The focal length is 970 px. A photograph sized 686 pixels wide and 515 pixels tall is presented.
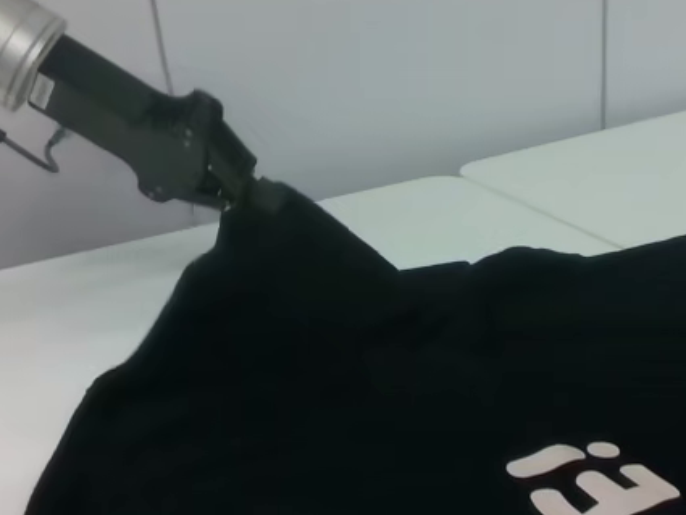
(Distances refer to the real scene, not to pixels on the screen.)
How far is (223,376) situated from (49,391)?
0.360 ft

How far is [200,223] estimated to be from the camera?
32.35 inches

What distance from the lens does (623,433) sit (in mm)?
426

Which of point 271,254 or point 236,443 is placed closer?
point 236,443

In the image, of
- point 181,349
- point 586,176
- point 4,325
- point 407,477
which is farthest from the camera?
point 586,176

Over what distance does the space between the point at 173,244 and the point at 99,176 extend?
96 mm

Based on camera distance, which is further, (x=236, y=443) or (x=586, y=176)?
(x=586, y=176)

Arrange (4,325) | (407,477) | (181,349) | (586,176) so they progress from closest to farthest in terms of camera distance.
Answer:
(407,477) < (181,349) < (4,325) < (586,176)

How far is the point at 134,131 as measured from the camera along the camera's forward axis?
556 mm

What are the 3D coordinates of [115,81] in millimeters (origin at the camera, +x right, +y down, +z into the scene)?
(-125, -97, 556)

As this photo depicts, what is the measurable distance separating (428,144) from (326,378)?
16.64 inches

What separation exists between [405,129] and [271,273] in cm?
35.4

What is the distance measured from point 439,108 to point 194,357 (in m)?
0.434

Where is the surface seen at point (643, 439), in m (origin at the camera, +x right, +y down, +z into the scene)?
(0.131, 0.080, 0.420)

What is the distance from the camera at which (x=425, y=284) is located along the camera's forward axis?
57.6cm

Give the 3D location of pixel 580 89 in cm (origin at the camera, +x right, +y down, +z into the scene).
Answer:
(22.2, -15.7, 90.8)

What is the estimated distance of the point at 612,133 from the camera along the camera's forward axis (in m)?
0.896

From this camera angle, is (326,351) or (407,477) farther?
(326,351)

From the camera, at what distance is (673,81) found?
0.941 meters

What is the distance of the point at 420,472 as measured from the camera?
41.6cm

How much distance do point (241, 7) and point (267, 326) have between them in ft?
1.150

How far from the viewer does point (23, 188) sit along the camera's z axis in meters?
0.773

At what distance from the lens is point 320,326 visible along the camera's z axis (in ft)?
1.725
